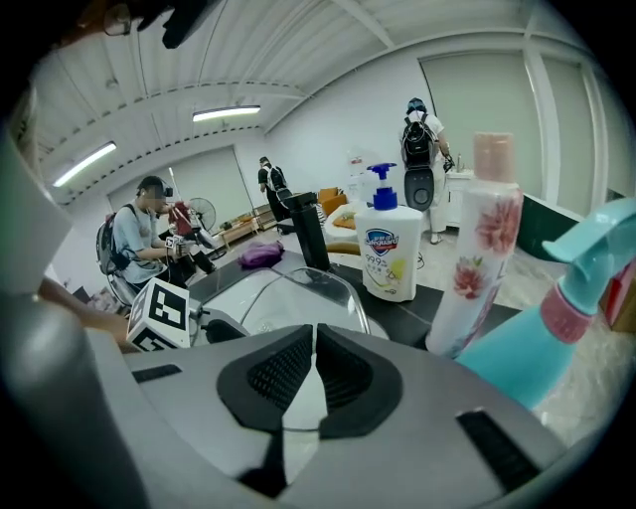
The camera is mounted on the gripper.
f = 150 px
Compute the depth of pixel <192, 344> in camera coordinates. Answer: About 0.15 meters.
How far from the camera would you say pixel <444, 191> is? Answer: About 1.31 meters.
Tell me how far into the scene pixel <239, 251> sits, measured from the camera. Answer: About 3.19 meters.
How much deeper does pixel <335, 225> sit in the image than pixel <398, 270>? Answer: About 2.12 meters.
